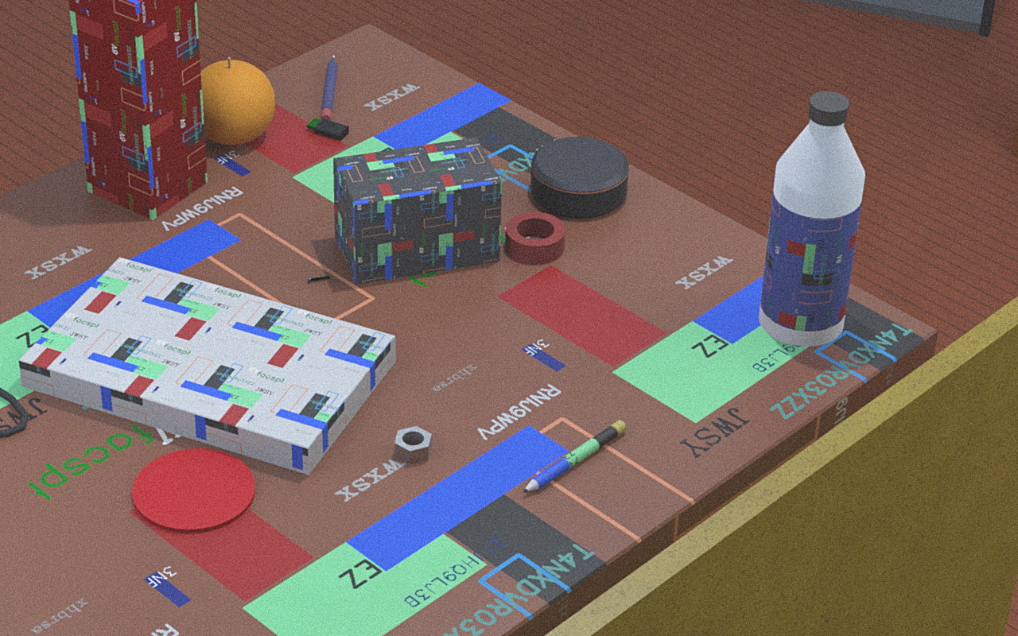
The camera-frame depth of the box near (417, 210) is 1.89 meters.
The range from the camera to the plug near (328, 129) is 2.09 meters.
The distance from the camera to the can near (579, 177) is 1.99 meters.
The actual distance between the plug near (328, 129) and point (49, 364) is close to 0.42 meters.
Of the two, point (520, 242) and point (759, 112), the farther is point (759, 112).
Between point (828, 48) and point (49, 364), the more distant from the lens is point (828, 48).
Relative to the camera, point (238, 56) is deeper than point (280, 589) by 1.95 meters.
